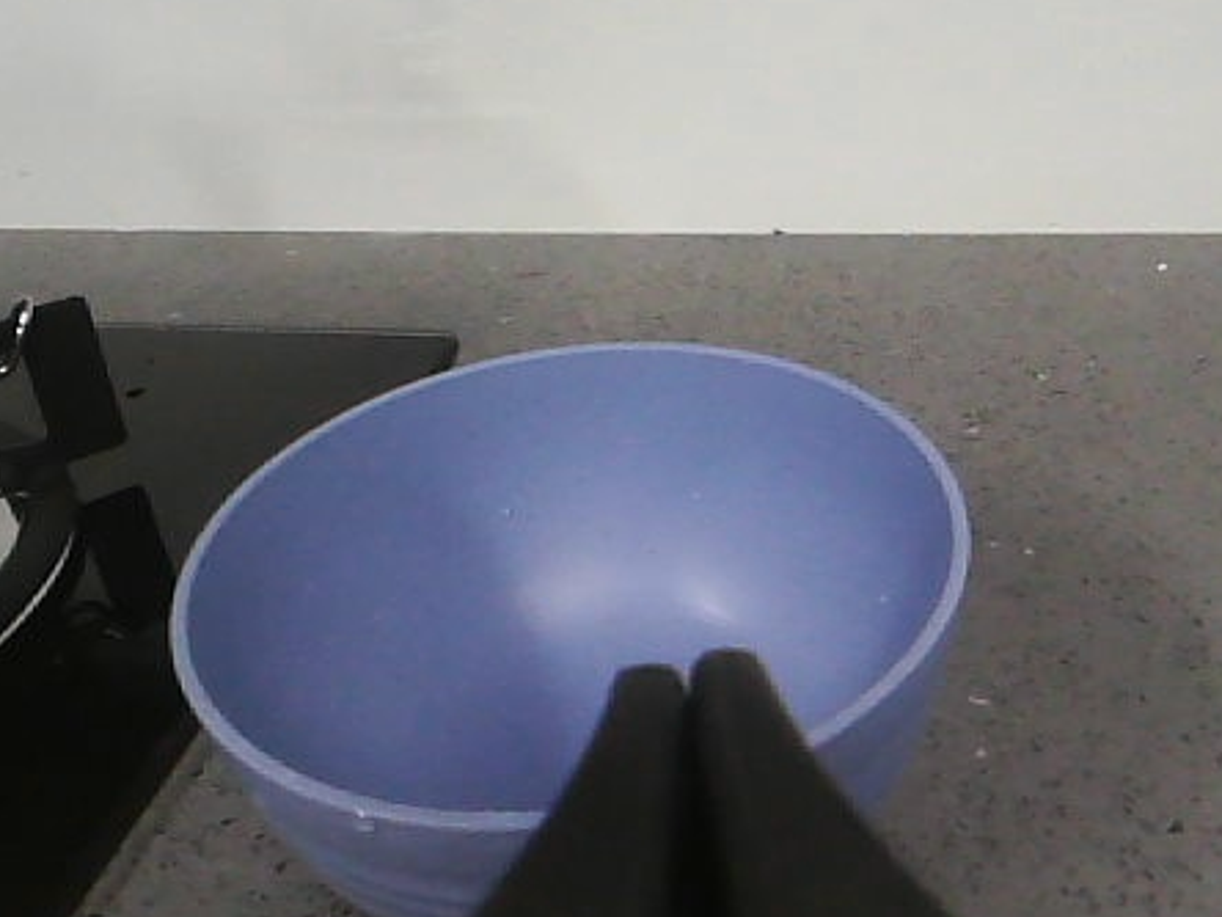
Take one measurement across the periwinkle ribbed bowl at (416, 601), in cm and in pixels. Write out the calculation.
Physical size ≈ 14.0 cm
Opposite edges: (206, 728), (962, 498)
Size in the image = √((962 − 206)² + (728 − 498)²) = 790 px
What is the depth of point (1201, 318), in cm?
46.6
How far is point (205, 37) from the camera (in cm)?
55.8
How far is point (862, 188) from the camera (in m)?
0.546
